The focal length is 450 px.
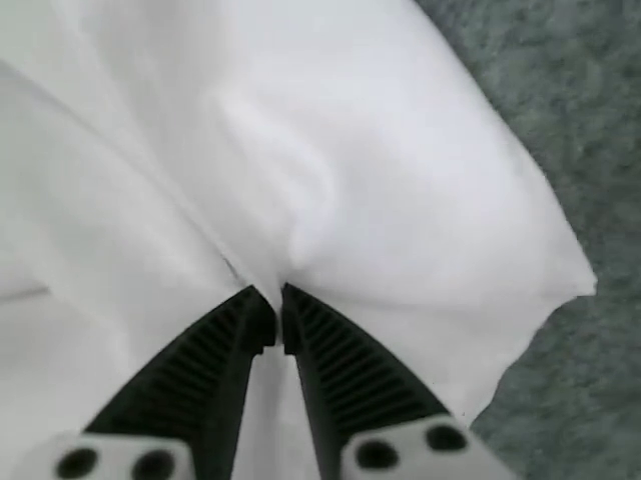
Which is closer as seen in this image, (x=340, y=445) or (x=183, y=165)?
(x=340, y=445)

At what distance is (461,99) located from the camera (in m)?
0.11

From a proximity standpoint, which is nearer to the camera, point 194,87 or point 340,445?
point 340,445

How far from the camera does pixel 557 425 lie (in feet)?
0.55

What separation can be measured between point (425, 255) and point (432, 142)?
0.03 metres

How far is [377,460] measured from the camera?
0.08 meters

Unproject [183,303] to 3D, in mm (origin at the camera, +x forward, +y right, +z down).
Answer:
(144, -41, 22)

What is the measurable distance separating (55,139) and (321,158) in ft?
0.24

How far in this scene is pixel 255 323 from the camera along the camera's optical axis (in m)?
0.12

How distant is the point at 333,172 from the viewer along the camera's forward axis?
0.401ft

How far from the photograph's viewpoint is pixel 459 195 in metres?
0.12

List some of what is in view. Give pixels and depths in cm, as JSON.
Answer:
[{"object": "white cloth", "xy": [300, 151], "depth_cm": 12.0}]

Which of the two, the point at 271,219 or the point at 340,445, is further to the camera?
the point at 271,219

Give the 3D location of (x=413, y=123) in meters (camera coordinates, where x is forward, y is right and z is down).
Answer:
(0.117, 0.025, -0.028)

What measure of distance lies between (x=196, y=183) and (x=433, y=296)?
0.08m

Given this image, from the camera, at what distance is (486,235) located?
5.01 inches

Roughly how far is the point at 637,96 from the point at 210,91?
111mm

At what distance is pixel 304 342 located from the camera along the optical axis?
0.361 feet
